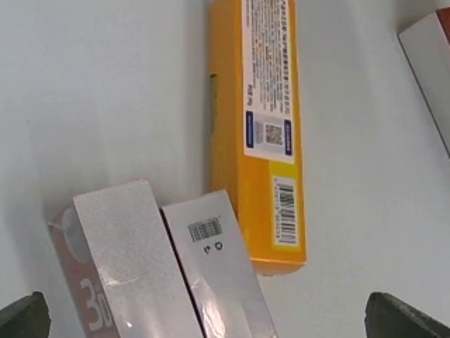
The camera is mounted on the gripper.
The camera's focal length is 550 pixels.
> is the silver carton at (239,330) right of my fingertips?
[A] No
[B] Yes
[B] Yes
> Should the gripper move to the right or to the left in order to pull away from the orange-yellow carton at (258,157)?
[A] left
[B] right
[A] left
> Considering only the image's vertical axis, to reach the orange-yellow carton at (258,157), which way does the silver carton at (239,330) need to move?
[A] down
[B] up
[B] up
